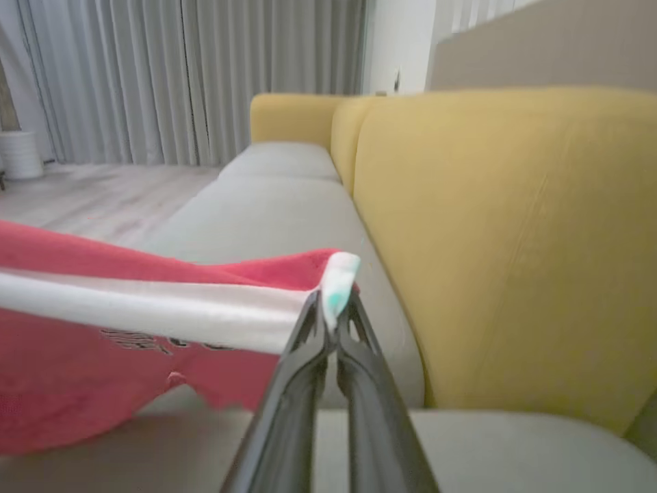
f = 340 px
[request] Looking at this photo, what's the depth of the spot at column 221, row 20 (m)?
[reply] 2.999 m.
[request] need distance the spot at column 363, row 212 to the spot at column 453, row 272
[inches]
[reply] 28.0 in.
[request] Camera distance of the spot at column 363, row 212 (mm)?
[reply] 1150 mm.
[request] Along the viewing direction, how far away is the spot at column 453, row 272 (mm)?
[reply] 456 mm.
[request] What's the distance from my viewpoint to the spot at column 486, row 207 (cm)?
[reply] 39.9 cm.
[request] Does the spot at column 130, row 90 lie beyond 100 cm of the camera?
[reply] Yep.
